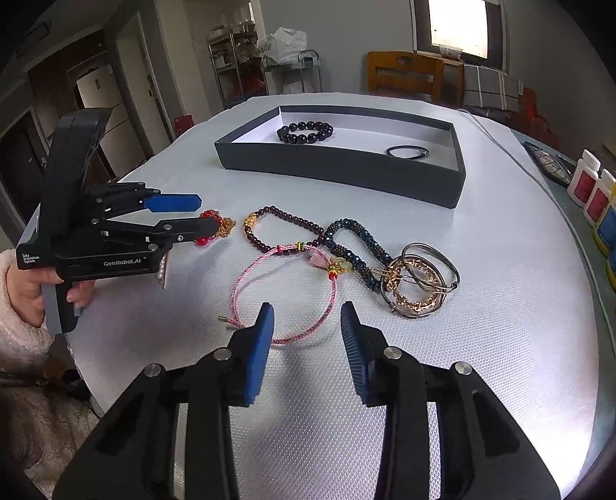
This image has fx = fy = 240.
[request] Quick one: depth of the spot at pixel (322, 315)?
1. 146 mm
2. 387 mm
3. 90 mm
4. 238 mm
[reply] 1
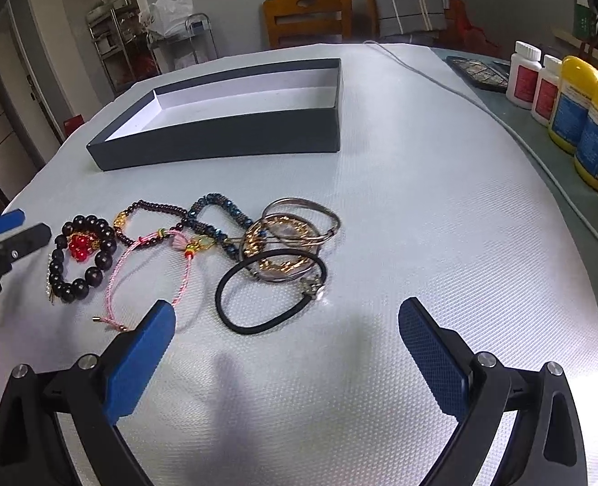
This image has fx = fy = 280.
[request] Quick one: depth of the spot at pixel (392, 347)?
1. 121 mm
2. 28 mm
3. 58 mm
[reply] 1
